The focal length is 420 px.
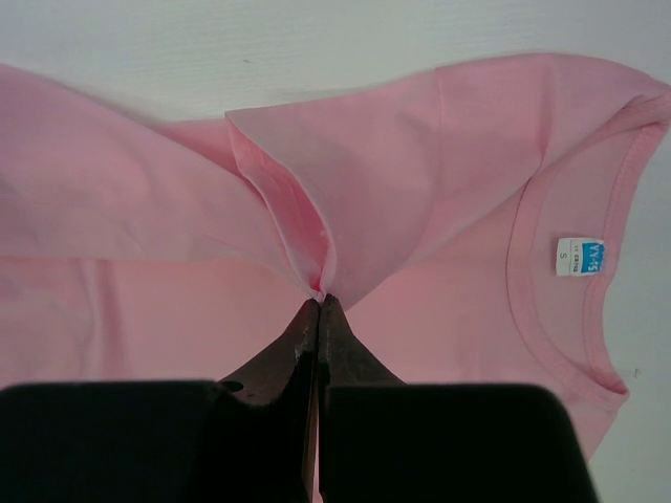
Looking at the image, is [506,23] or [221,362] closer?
[506,23]

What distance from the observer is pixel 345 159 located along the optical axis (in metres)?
0.260

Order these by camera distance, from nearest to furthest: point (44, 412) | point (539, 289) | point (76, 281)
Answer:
1. point (44, 412)
2. point (539, 289)
3. point (76, 281)

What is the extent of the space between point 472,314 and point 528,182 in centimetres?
9.3

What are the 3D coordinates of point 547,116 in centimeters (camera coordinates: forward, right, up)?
(24.4, 12.5, 8.2)

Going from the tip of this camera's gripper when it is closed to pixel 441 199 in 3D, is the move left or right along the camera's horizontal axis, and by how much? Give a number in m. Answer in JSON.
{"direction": "right", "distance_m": 0.070}

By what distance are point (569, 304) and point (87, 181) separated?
1.086ft

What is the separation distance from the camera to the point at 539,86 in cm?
24.5

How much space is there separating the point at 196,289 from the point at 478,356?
0.205m

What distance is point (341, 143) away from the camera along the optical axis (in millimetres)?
262

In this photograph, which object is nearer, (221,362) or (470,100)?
(470,100)

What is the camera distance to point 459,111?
252 mm

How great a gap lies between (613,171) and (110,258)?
13.33 inches

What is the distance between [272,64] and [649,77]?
0.229m

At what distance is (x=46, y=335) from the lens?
322mm

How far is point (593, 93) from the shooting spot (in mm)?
241

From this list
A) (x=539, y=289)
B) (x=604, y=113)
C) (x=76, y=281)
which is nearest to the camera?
(x=604, y=113)

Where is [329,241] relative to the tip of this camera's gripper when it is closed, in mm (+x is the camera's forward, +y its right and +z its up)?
(85, 1, 26)

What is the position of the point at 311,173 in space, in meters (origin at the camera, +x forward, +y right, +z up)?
(0.253, -0.016, 0.049)

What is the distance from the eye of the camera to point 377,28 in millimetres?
256

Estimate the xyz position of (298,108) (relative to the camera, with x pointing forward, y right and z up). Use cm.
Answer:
(26.6, -2.5, 9.4)

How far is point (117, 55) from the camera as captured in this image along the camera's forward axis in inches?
10.93

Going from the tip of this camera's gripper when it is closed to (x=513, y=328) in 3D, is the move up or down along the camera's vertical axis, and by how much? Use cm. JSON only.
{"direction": "down", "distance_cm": 3.1}

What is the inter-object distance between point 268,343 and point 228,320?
34 millimetres

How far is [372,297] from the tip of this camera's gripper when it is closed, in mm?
139

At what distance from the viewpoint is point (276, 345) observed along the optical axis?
3.91 inches

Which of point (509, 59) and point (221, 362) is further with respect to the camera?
point (221, 362)
